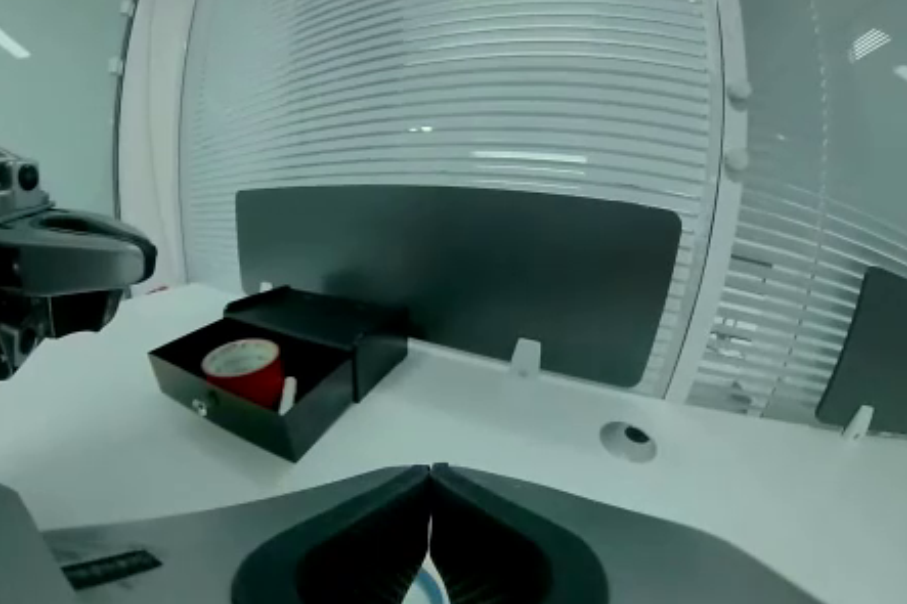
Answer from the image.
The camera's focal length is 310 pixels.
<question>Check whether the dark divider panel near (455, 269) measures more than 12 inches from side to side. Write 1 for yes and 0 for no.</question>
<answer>0</answer>
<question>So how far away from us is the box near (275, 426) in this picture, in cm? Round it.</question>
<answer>24 centimetres</answer>
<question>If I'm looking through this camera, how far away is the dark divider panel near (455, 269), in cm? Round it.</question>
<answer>43 centimetres</answer>
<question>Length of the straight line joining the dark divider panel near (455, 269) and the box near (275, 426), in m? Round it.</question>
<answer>0.30 metres</answer>
